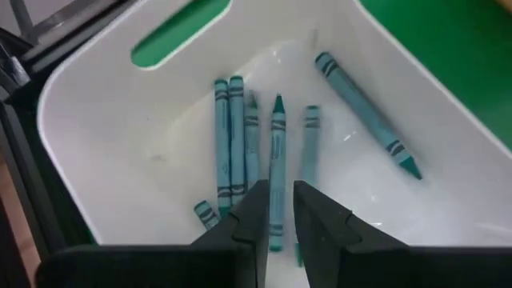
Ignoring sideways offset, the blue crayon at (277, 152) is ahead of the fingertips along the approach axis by 0.046 m.
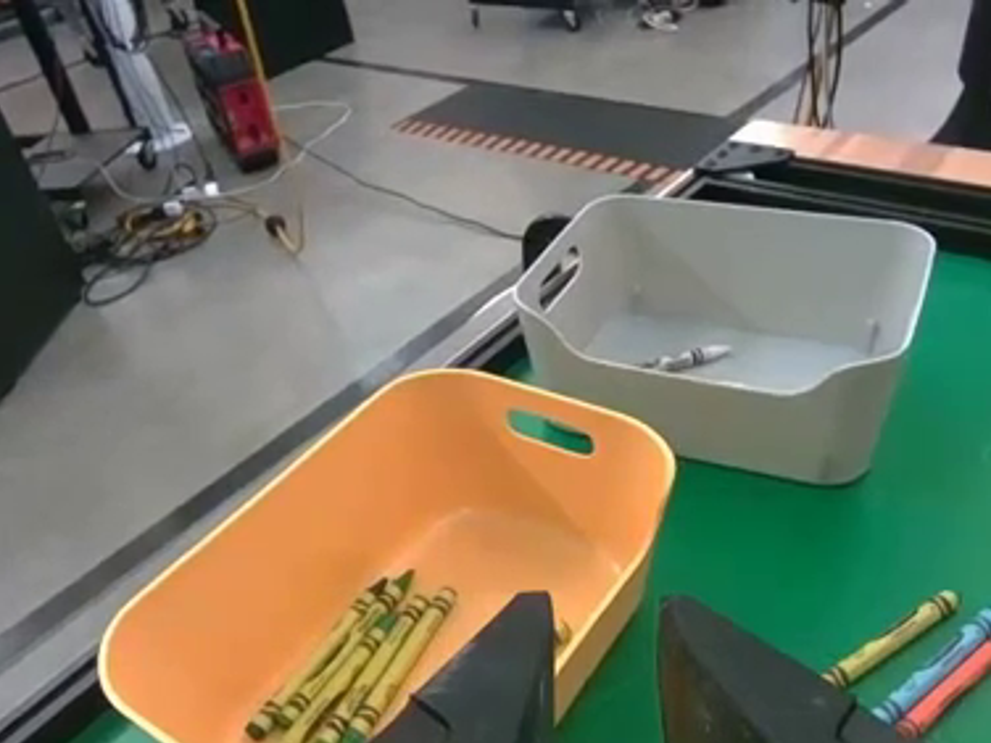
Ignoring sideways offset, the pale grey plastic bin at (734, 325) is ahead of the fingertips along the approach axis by 0.434 m.
